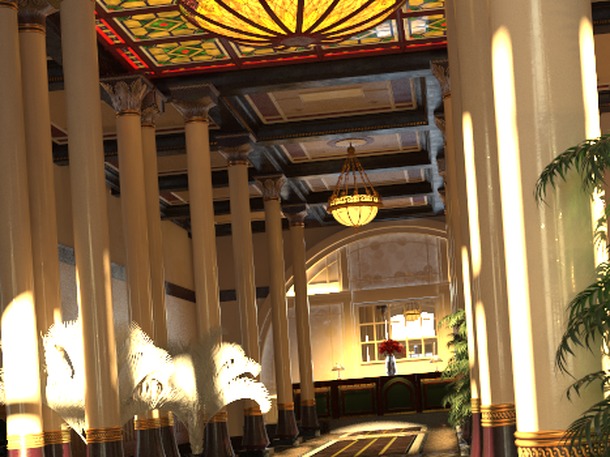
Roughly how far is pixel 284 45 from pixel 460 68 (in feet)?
23.1

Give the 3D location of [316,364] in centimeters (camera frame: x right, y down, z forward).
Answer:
(42, 402, 3313)

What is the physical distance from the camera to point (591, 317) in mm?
3397

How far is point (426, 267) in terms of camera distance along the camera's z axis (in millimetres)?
33099

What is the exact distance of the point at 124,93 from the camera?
55.4 ft

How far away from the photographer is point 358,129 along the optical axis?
70.8ft

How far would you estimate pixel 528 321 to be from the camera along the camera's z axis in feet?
12.3

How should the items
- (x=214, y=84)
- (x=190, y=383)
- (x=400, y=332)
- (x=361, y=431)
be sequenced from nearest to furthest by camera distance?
1. (x=190, y=383)
2. (x=214, y=84)
3. (x=361, y=431)
4. (x=400, y=332)

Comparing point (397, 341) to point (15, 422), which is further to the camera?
point (397, 341)

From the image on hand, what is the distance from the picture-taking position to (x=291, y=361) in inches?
1309

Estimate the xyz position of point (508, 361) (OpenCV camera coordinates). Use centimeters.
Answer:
(142, 91, 769)

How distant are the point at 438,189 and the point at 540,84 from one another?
978 inches

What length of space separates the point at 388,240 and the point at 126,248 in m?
17.4

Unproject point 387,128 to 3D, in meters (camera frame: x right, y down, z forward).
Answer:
(1.53, -1.83, 21.54)

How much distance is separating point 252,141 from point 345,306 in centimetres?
1271

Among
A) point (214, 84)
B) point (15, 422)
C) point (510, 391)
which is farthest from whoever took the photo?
point (214, 84)

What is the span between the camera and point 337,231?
33.7 meters

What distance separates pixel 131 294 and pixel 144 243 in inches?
30.1

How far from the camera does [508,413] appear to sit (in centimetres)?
764

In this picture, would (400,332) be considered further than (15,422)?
Yes

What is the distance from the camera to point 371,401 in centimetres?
2992

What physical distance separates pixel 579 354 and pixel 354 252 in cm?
2976

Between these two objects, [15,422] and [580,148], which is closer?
[580,148]
